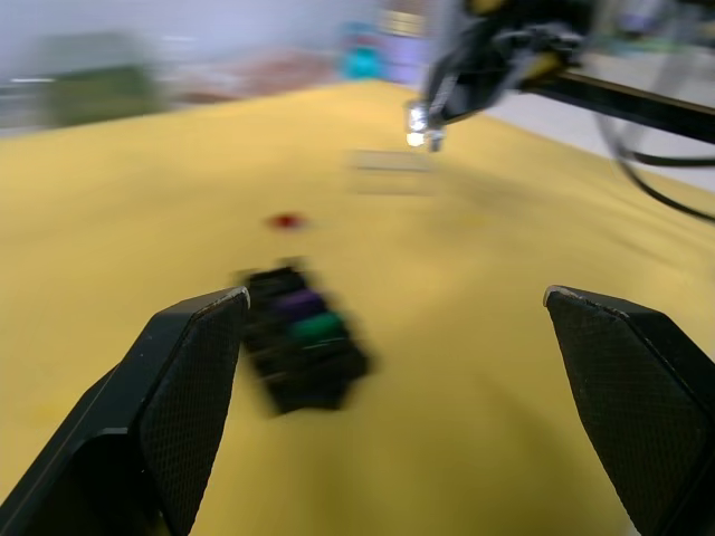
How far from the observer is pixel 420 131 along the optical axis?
196mm

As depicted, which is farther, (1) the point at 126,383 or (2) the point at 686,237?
(2) the point at 686,237

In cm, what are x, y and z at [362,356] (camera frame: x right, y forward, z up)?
(0.7, 20.3, -4.3)

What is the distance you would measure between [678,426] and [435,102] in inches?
6.49

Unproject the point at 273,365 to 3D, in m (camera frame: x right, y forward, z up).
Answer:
(-0.032, 0.191, -0.045)

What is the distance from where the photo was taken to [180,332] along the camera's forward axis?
7.0cm

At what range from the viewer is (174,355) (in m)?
0.07

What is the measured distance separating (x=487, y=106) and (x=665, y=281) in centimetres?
18.5

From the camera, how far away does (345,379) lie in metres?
0.20

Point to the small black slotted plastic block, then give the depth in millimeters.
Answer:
(298, 347), 186 millimeters

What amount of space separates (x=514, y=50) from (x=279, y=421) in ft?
0.63

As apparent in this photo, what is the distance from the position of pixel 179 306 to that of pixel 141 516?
3.4cm

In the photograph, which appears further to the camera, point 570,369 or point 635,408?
point 570,369

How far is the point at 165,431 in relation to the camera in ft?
0.20

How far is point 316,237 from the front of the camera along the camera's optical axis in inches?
11.74

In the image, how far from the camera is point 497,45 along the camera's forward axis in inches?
7.72

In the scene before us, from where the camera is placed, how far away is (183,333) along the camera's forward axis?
70 millimetres

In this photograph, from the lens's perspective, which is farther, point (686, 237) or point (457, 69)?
point (686, 237)
